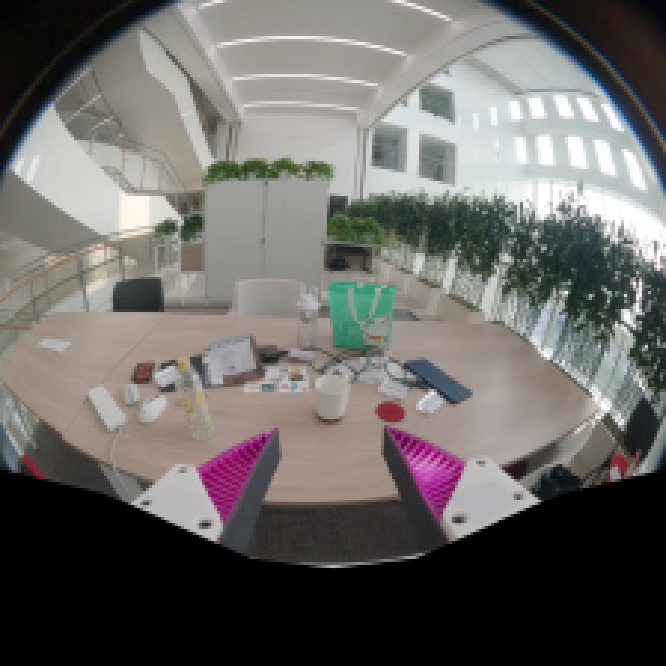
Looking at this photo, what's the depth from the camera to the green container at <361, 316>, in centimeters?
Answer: The depth of the green container at <361, 316> is 99.9 centimeters.
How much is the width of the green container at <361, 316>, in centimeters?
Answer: The breadth of the green container at <361, 316> is about 23.2 centimeters.
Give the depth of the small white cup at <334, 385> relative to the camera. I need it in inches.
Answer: The small white cup at <334, 385> has a depth from the camera of 27.5 inches.
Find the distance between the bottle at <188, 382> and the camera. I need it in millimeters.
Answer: The camera sees the bottle at <188, 382> at a depth of 484 millimeters.
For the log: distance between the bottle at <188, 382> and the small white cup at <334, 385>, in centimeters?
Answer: The actual distance between the bottle at <188, 382> and the small white cup at <334, 385> is close to 37.8 centimeters.
